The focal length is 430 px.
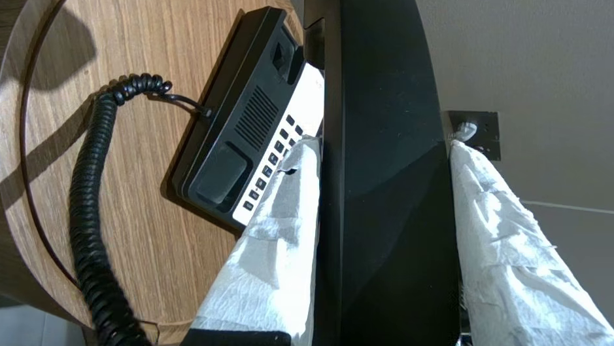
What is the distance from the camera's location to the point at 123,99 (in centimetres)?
34.3

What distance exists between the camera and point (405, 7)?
14.5 centimetres

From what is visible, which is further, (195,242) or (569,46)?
(569,46)

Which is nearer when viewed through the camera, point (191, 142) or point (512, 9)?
point (191, 142)

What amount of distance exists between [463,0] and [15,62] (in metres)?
0.49

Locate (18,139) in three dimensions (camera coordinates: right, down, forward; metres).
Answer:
(-0.183, -0.021, 0.287)

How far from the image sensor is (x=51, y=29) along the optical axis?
296 mm

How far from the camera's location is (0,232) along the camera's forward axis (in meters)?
0.29

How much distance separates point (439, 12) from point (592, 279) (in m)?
0.62

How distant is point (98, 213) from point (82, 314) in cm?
8.3

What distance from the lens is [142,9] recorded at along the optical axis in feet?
1.16

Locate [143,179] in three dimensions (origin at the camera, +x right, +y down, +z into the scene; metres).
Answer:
(-0.140, 0.005, 0.379)

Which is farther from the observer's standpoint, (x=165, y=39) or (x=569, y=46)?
(x=569, y=46)

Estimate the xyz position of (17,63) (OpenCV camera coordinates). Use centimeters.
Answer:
(-17.7, -6.8, 27.6)

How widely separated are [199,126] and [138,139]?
54 mm

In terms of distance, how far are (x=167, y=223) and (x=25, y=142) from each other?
14.7cm

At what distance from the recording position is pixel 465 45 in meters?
0.61

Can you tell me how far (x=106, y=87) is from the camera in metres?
0.34

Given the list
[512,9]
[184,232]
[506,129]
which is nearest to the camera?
[184,232]

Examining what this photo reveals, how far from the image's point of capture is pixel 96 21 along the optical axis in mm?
323

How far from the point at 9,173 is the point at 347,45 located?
0.25 m

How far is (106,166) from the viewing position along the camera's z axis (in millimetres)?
347

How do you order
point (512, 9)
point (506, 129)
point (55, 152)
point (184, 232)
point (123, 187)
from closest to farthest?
1. point (55, 152)
2. point (123, 187)
3. point (184, 232)
4. point (512, 9)
5. point (506, 129)
